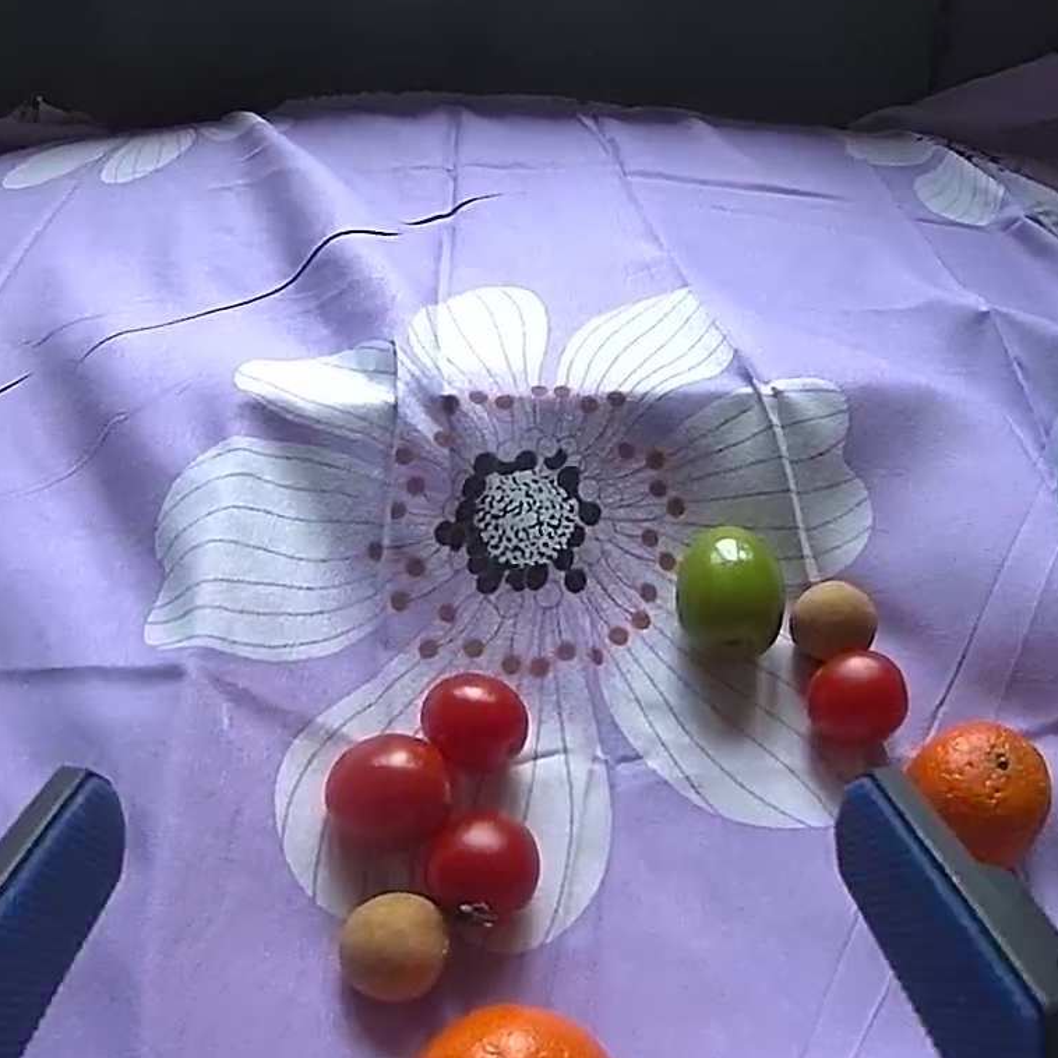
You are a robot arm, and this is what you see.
[request] Give me the width of the green fruit, please. (in metres)
[reply] 0.031 m
[request] the depth at the green fruit (metres)?
[reply] 0.232 m
